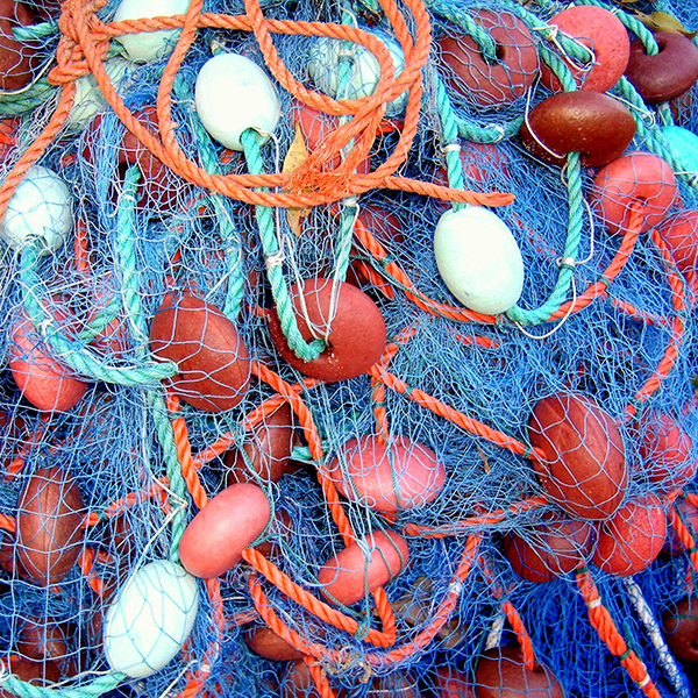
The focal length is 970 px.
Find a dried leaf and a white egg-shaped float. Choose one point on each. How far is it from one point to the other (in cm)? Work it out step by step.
Dried leaf: at (290, 166), depth ~ 85.7 cm
White egg-shaped float: at (150, 619), depth ~ 79.4 cm
Gap across the image ~ 39.9 cm
Depth gap = 85.7 - 79.4 = 6.3 cm
Distance = sqrt(gap across the image**2 + depth gap**2) = sqrt(39.9**2 + 6.3**2) = 40.4 cm
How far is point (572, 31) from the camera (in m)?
0.955
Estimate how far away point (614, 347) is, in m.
0.942
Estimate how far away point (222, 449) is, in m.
0.842
